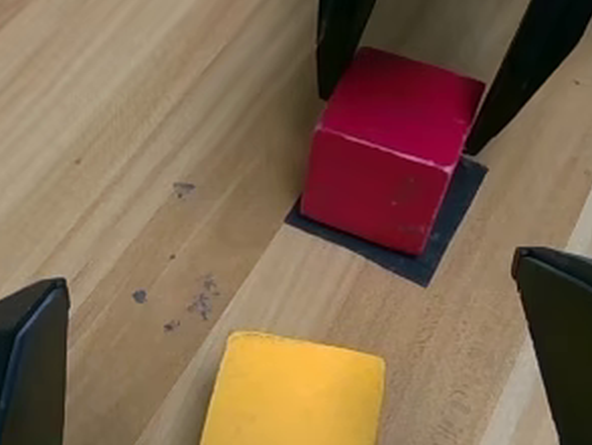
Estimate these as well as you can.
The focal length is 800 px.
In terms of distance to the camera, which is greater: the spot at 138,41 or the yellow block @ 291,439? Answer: the spot at 138,41
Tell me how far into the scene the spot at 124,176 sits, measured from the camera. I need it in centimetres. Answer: 26.5 centimetres
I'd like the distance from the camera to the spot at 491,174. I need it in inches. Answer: 10.9 inches
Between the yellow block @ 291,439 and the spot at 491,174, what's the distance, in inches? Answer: 5.3 inches
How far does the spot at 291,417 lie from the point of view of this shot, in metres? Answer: 0.181 metres
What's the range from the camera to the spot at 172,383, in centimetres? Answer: 22.4 centimetres
